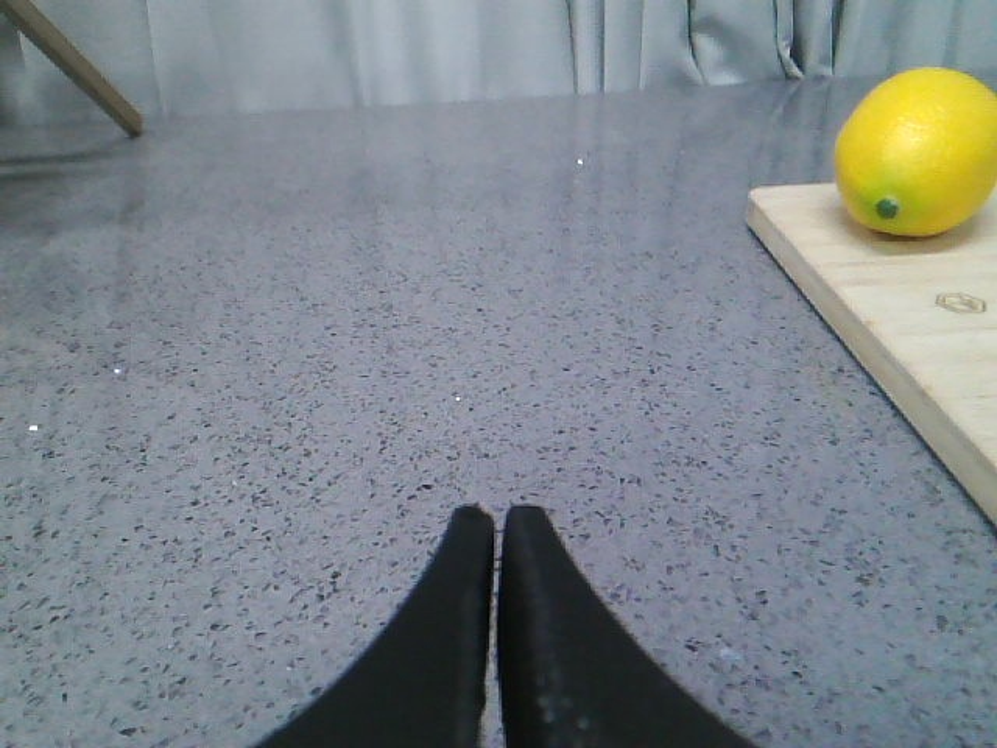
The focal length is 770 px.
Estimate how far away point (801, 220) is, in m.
0.357
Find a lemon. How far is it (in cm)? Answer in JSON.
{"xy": [915, 148], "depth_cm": 30.3}
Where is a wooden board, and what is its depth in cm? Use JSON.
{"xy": [908, 303], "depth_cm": 28.5}
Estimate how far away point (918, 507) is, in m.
0.219
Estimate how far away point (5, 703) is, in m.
0.181
